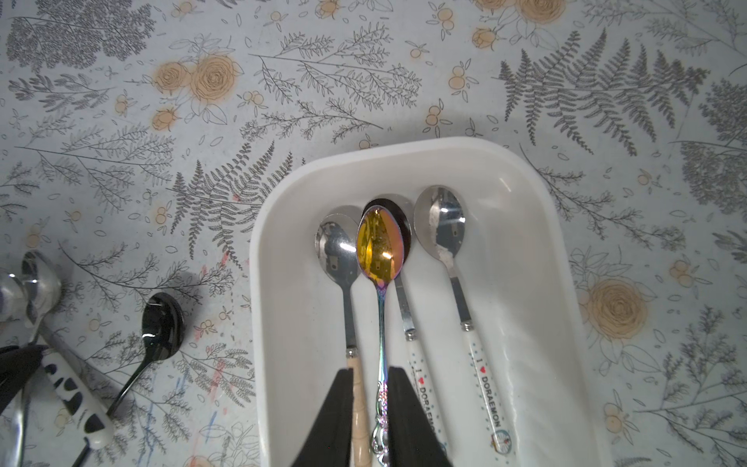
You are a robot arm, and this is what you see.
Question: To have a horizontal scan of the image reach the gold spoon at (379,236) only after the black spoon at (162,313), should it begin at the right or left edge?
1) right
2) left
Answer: 2)

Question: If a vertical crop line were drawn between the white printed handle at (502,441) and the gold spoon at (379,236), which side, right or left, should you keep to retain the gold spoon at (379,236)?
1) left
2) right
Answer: 1)

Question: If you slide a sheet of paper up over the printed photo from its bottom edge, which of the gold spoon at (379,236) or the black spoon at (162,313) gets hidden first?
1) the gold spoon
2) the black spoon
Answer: 2)

